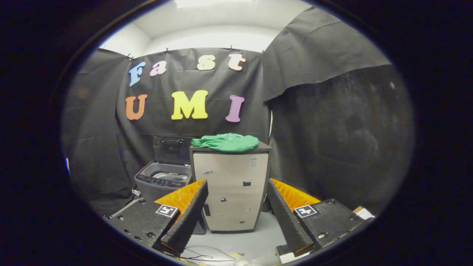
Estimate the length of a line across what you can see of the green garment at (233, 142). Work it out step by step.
Actual size ≈ 31.8 cm
Edges: (190, 142), (258, 142)
Size in the image = 258 - 190 = 68 px
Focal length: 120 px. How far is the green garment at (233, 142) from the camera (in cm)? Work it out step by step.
Depth = focal length * actual size / size in the image = 120 * 31.8 / 68 = 56.1 cm
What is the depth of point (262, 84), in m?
1.132
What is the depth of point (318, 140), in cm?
58.0
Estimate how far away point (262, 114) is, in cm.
115.9
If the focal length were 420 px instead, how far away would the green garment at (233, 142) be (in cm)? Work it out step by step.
Depth = focal length * actual size / size in the image = 420 * 31.8 / 68 = 196.4 cm
